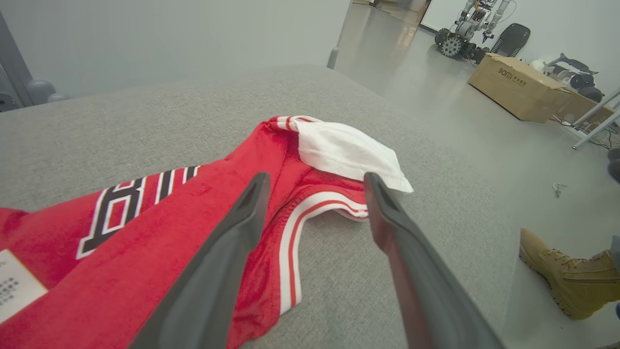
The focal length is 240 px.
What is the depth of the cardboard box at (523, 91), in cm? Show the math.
Physical span ≈ 67.8 cm
Endpoints: (477, 67), (557, 109)
Span in the image = √((557 - 477)² + (109 - 67)²) = 90 px
Distance from the camera = focal length × physical span / span in the image = 240 × 67.8 / 90 = 180.8 cm
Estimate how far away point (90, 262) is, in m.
0.122
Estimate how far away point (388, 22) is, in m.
3.418
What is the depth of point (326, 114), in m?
0.349
